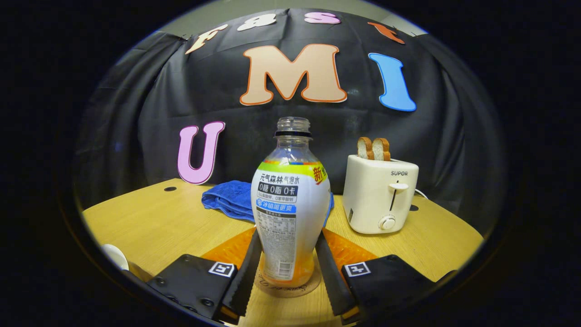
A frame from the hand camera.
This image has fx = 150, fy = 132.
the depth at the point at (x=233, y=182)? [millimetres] 517 mm
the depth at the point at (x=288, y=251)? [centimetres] 9.7 cm
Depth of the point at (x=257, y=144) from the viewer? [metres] 0.511 m
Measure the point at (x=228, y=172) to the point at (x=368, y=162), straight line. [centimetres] 52.3 cm
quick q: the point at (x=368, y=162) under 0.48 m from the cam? Yes
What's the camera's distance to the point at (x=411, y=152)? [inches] 15.3 in
